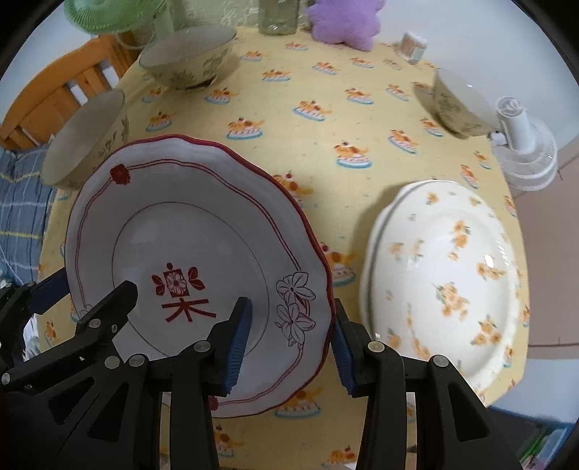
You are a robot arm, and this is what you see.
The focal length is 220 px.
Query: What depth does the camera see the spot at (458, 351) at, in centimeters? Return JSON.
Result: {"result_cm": 15.8}
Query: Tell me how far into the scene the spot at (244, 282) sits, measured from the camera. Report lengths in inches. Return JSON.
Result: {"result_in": 4.6}
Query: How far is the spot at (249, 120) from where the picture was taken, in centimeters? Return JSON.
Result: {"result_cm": 21.3}
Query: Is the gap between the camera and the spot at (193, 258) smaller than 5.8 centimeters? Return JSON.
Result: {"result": false}
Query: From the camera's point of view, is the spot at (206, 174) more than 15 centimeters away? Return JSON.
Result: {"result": false}
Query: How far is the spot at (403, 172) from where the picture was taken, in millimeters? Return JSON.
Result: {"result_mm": 209}
